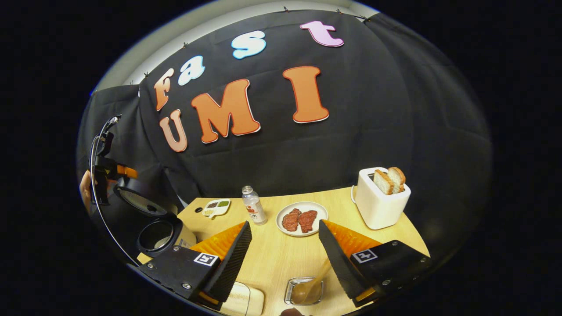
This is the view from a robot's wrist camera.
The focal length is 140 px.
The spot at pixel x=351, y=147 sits 59.5cm from the camera.
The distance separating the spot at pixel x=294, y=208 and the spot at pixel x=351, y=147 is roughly 40.3cm.
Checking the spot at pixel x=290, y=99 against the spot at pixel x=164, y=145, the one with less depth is the spot at pixel x=290, y=99.
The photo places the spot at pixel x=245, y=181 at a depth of 75.4cm.
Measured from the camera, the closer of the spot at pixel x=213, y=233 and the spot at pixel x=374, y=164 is the spot at pixel x=213, y=233.
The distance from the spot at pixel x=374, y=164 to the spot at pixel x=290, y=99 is 54.2cm.
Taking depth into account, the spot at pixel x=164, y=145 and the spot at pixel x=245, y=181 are 67.7cm apart.
